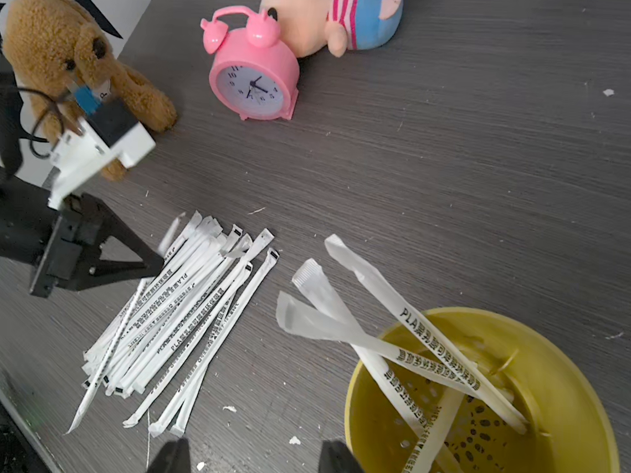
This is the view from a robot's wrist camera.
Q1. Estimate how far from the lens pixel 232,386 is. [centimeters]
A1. approx. 39 cm

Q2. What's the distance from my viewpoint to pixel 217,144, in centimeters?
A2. approx. 51 cm

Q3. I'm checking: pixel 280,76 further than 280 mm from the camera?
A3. yes

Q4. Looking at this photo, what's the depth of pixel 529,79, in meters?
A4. approx. 0.42 m

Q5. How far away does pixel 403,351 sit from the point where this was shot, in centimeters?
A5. approx. 21 cm

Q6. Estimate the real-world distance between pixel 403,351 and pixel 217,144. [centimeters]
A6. approx. 40 cm

